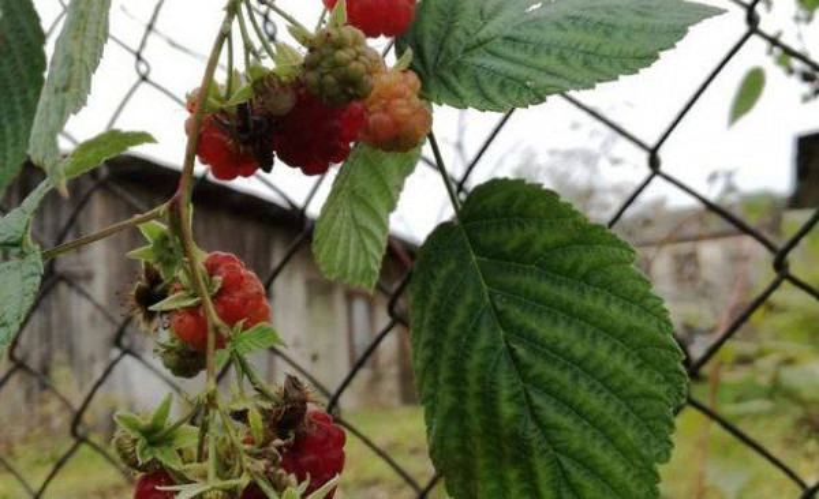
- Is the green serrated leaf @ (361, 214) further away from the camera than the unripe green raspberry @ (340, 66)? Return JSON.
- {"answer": true}
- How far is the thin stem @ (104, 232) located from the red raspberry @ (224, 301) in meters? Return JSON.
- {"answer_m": 0.025}
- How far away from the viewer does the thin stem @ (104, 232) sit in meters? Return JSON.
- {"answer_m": 0.290}
